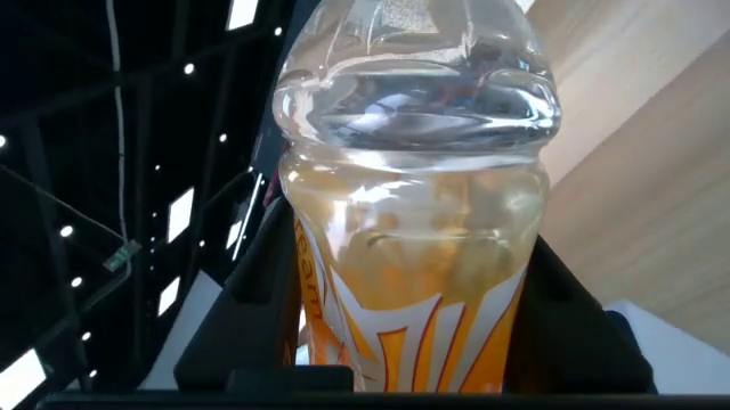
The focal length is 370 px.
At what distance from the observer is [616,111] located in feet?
1.36

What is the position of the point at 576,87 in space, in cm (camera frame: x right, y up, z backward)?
(24.1, 13.3, -41.5)

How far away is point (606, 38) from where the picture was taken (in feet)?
1.24

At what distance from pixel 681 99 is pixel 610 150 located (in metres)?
0.08

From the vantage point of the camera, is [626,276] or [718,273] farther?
[626,276]

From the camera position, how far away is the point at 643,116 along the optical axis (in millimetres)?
390

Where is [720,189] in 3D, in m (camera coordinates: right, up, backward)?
(0.250, 0.011, -0.258)

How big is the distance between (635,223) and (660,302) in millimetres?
86

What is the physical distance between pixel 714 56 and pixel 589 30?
0.355 ft

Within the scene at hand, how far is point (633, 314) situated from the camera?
0.17 metres

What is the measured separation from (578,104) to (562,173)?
0.300 feet

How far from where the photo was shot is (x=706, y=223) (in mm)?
253

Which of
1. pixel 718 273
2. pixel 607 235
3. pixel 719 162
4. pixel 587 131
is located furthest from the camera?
pixel 587 131

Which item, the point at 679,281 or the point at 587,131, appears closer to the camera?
the point at 679,281

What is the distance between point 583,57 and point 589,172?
12.8 cm

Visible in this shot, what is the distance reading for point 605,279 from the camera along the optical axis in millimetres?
313

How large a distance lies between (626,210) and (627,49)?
0.568 feet

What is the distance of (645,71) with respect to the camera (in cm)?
38.5

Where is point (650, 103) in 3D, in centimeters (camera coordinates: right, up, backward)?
(30.7, 10.9, -39.2)

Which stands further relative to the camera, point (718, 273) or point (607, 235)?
point (607, 235)

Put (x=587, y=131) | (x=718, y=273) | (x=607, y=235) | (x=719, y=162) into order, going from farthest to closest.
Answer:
(x=587, y=131) > (x=607, y=235) > (x=719, y=162) > (x=718, y=273)

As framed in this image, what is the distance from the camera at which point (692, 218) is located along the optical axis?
10.42 inches

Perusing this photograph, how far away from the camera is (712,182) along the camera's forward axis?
26.7cm
